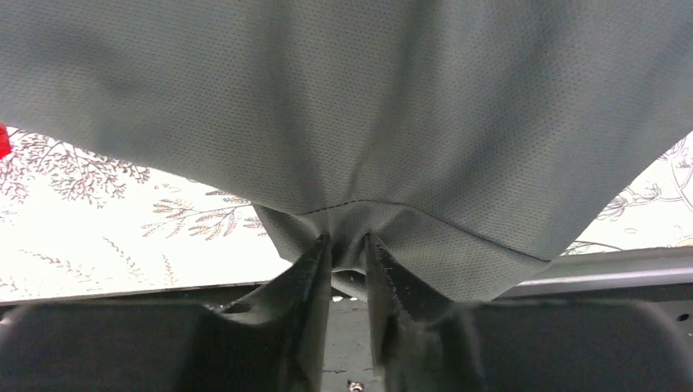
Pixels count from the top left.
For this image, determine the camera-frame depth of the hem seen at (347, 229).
14.2 cm.
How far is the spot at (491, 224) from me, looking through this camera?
13.1 cm.
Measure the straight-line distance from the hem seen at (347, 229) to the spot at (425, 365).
10.2 cm.
